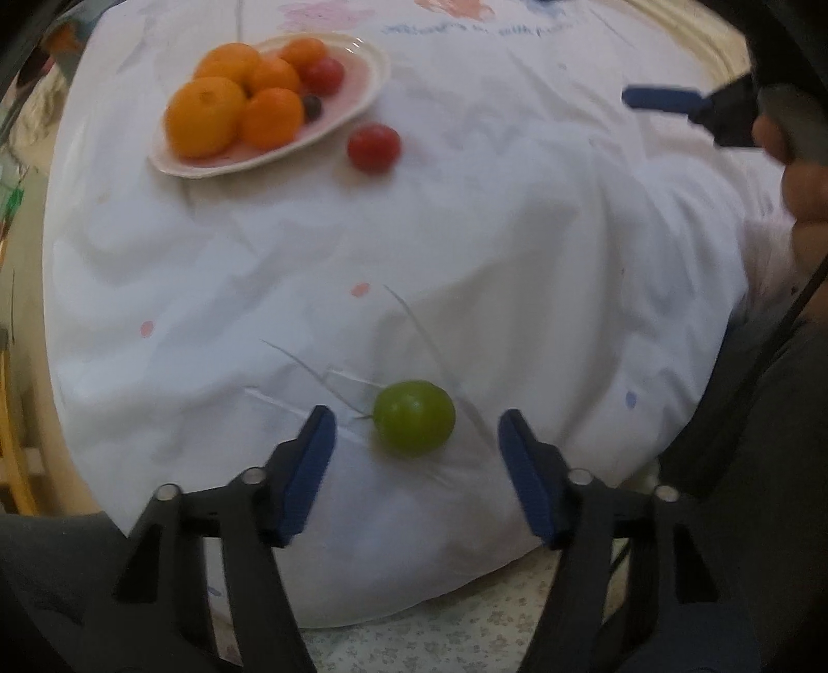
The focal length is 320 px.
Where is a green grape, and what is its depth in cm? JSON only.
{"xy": [415, 417], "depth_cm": 11.4}
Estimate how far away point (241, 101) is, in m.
0.149
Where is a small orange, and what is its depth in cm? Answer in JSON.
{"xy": [274, 113], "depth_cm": 14.8}
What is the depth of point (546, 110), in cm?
20.1
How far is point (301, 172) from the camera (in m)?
0.168
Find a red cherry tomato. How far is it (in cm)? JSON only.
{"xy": [375, 148], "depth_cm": 16.0}
